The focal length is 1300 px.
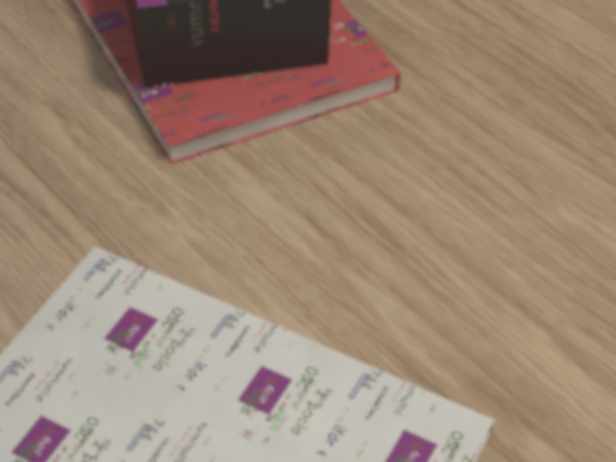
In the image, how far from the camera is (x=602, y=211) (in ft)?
2.378

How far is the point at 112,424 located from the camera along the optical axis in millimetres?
607

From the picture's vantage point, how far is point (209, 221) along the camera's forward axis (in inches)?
28.02

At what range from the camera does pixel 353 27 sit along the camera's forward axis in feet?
2.649

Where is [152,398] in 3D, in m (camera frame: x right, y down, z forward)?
(-0.074, 0.080, 0.618)

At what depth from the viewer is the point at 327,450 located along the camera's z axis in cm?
60.1

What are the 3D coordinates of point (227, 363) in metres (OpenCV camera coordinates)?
(-0.039, 0.065, 0.633)

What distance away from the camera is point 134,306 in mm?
656

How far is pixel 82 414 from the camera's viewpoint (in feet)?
2.003

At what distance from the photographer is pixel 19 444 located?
0.598 meters

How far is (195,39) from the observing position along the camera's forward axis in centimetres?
74.5
